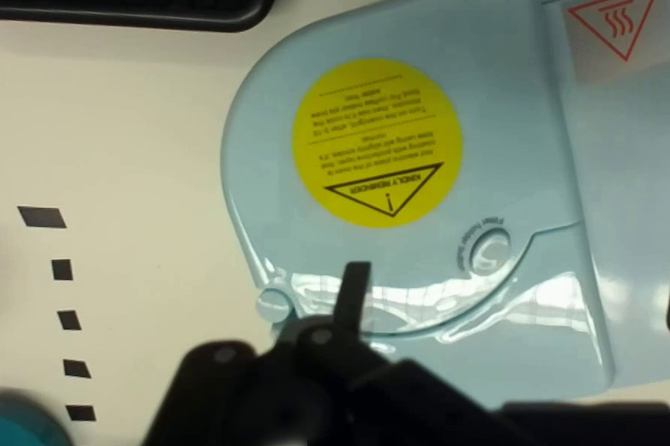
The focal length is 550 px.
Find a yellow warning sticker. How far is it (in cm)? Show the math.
Position in the image: (376, 134)
Opposite edges: (292, 143), (461, 143)
Size in pixels = 461 - 292 = 169 px
Physical size ≈ 6.4 cm
Depth = focal length · physical size / size in pixels = 550 · 6.4 / 169 = 20.8 cm
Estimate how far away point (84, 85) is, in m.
0.427
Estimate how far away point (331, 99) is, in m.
0.203
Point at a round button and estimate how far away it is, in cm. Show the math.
Position in the image: (490, 248)
Opposite edges: (472, 270), (507, 235)
Size in pixels = √((507 - 472)² + (270 - 235)²) = 49 px
Physical size ≈ 2.0 cm
Depth = focal length · physical size / size in pixels = 550 · 2.0 / 49 = 22.4 cm
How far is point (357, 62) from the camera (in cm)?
19.8
